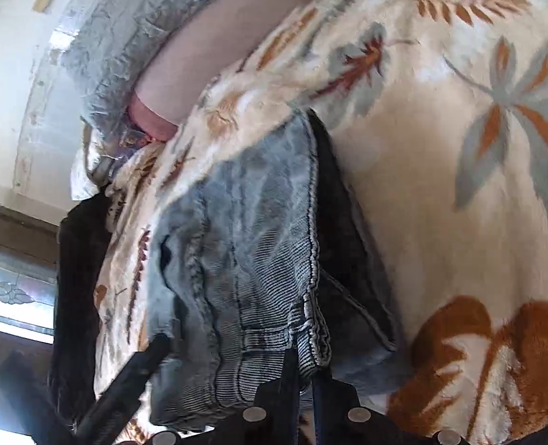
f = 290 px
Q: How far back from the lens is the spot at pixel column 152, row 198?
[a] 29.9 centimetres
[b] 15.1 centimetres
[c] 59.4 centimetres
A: [c]
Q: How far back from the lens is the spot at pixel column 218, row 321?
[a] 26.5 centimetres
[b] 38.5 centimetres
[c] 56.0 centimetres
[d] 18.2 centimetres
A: [d]
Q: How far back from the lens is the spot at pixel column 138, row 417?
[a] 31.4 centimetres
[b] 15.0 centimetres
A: [a]
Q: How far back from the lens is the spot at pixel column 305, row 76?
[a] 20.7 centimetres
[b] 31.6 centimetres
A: [b]
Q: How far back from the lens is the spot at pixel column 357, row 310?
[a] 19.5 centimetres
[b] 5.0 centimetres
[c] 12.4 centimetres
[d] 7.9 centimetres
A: [c]
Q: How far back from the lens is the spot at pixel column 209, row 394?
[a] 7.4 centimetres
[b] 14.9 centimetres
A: [b]
